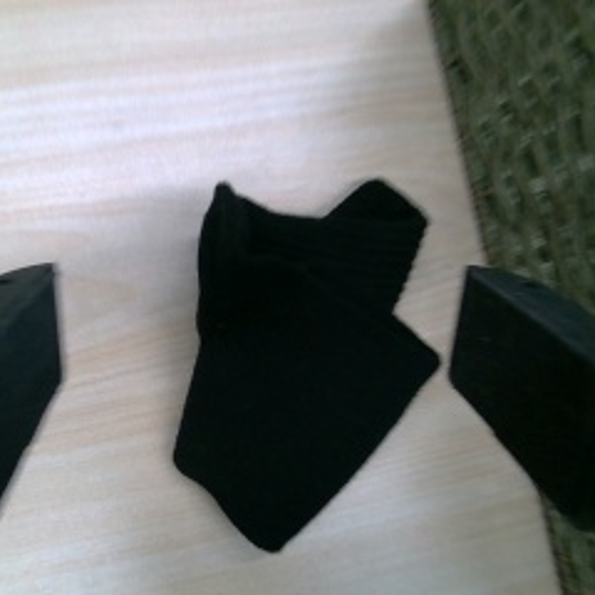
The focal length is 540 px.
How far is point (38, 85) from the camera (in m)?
0.190
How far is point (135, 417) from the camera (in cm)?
18.3
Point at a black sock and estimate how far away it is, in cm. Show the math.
Location: (313, 370)
Opposite edges: (290, 537), (329, 217)
Size in pixels = sqrt((329 - 290)^2 + (537 - 217)^2) = 322 px
Actual size: about 11.1 cm
Depth = focal length * actual size / size in pixels = 540 * 11.1 / 322 = 18.6 cm
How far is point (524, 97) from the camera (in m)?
0.167
